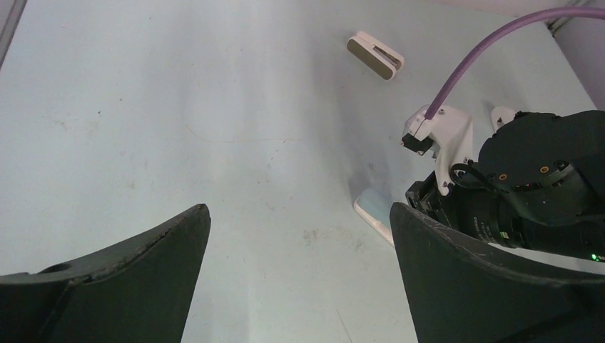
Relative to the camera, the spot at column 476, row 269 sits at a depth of 7.5 cm.
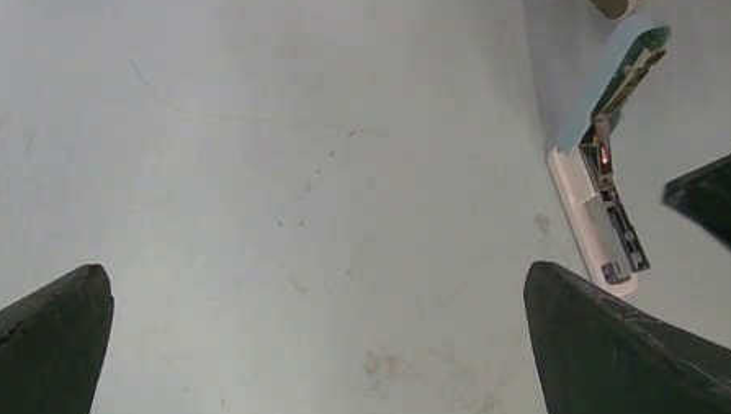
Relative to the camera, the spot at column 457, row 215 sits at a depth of 44.2 cm.
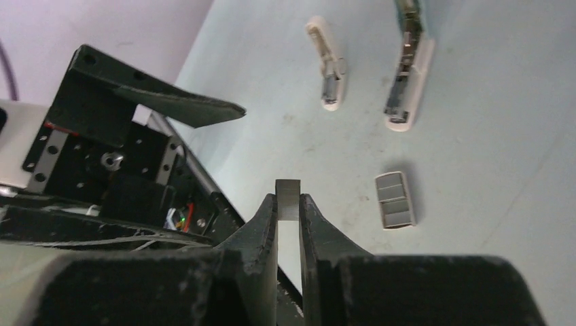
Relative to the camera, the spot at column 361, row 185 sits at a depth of 33.4 cm.
